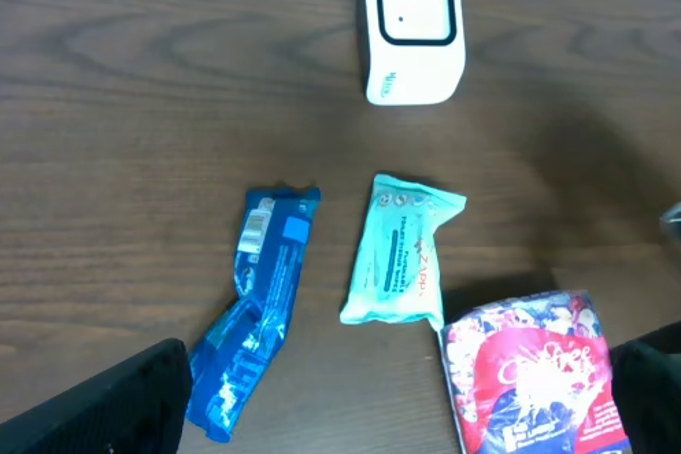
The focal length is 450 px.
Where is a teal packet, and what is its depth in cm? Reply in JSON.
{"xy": [393, 296], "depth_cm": 34.2}
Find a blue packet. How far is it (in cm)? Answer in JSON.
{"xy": [239, 346], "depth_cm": 30.8}
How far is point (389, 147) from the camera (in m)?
0.422
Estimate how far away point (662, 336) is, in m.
0.238
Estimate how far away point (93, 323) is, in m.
0.320
